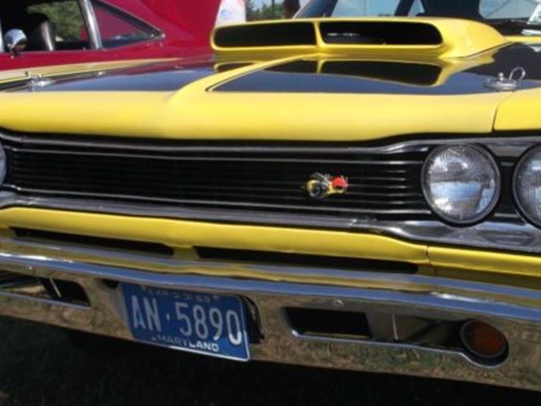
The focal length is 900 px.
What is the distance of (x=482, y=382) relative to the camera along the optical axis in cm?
203

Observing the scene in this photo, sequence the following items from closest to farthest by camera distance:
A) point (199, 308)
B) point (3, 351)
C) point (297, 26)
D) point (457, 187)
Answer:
point (457, 187), point (199, 308), point (297, 26), point (3, 351)

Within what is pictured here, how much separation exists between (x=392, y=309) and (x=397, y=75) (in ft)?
2.22

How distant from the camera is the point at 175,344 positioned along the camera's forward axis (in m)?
2.37

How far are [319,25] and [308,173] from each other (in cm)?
102

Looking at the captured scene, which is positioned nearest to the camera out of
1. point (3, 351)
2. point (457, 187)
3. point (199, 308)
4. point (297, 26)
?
point (457, 187)

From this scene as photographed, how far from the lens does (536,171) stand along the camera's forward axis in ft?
6.08

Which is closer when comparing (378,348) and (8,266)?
(378,348)

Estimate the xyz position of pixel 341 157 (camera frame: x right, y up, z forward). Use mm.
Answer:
(159, 103, 2011)

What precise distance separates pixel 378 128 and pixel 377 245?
26 centimetres

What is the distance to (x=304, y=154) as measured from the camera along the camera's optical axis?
2.05 m

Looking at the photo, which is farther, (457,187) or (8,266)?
(8,266)

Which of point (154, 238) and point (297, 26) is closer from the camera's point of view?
point (154, 238)

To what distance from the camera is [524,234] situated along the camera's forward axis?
1.87m

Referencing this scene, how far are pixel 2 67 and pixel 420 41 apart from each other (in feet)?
12.0

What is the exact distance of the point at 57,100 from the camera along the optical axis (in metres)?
2.46

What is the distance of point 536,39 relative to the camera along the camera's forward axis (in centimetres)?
302

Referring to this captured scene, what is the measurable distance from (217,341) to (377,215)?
580 mm

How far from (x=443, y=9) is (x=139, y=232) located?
5.94ft

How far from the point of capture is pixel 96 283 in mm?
2400

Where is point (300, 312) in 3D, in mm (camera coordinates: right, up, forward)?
(74, -265, 2174)

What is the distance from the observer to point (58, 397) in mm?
3091

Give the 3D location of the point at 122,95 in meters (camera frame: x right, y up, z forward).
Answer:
(-0.39, 0.28, 2.40)
